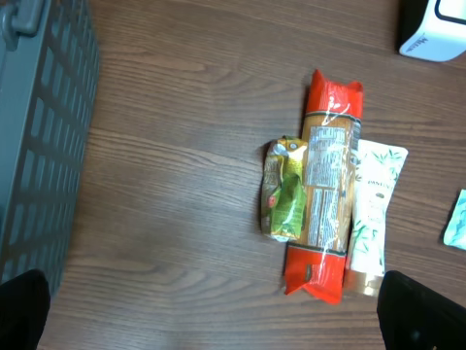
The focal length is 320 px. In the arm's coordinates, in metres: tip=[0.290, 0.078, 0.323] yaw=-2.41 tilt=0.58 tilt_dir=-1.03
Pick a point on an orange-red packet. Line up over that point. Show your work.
Orange-red packet: at (331, 126)
Where the gripper would land: (177, 227)
Offset right in the image ~ 0.199 m
Offset up in the image ~ 0.137 m
Image right, in the arm's axes = (cos(yaw), sin(yaw)) = (cos(-2.41), sin(-2.41)) = (-0.744, -0.668)
Image up, in the arm's axes = (-sin(yaw), cos(yaw)) = (0.668, -0.744)
Move = offset right * image right + offset up * image up = 0.199 * (-0.744, -0.668) + 0.137 * (0.668, -0.744) = (-0.057, -0.235) m
Target = tip + move = (0.290, 0.078) + (-0.057, -0.235) = (0.233, -0.157) m
Length of the move = sqrt((-0.057)**2 + (-0.235)**2) = 0.242 m
Already lined up (within 0.02 m)? 0.242 >= 0.02, so no
